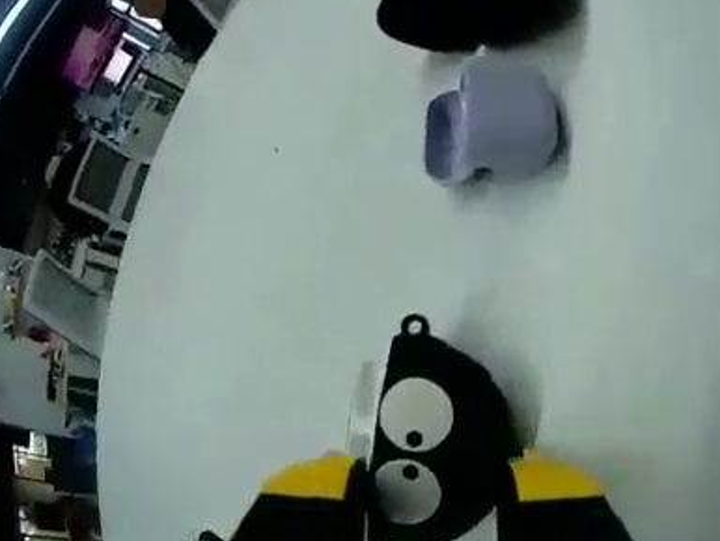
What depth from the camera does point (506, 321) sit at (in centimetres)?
13.0

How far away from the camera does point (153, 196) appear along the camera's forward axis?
0.62 m

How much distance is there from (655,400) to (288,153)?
268 millimetres

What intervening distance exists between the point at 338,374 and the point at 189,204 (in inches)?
13.26

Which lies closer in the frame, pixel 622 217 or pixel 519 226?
pixel 622 217

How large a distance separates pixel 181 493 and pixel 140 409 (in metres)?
0.17

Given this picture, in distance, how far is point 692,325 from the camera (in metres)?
0.08

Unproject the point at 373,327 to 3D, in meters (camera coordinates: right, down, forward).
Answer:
(0.006, 0.025, 0.173)

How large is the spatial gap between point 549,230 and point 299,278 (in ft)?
0.46

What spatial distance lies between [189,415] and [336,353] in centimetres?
19.3

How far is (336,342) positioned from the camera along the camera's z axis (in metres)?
0.19

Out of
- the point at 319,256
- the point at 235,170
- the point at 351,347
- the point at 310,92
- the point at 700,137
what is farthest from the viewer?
the point at 235,170

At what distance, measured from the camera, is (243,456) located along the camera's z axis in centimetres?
22.6

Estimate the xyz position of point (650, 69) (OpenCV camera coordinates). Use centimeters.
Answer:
(11.0, -8.1, 10.8)

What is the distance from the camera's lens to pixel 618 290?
10.4cm

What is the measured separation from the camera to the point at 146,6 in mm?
1724

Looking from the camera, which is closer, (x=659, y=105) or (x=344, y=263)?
(x=659, y=105)

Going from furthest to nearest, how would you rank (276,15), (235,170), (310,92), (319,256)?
(276,15) → (235,170) → (310,92) → (319,256)

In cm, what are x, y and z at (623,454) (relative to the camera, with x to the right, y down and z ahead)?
(7.6, 5.6, 8.9)

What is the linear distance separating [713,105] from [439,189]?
12.2cm

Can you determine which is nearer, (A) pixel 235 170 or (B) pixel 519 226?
(B) pixel 519 226

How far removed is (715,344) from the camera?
0.253 feet

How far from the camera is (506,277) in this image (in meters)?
0.14
